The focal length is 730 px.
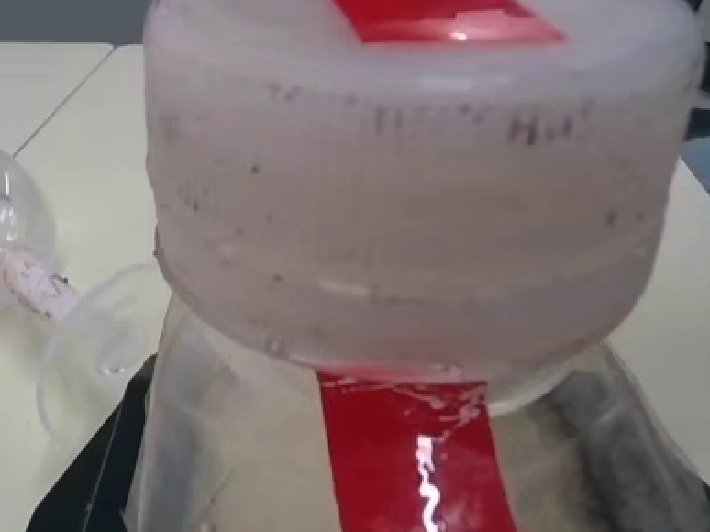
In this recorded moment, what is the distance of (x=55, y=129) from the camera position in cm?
47.4

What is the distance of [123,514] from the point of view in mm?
63

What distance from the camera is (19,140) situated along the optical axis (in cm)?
45.9

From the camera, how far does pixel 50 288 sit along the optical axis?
26.1 cm

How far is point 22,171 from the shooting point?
0.303 m

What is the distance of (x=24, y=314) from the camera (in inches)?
12.10

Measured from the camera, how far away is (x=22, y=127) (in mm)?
476
